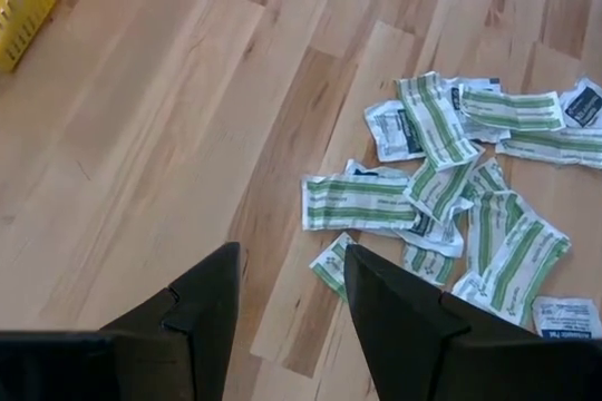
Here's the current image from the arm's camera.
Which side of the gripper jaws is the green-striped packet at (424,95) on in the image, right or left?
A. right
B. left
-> A.
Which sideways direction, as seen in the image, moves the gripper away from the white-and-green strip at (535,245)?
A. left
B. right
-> A.
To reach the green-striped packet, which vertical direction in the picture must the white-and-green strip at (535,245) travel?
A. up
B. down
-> A.
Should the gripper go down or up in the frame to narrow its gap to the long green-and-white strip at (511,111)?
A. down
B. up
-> B.
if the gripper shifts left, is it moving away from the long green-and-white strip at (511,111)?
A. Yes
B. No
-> A.
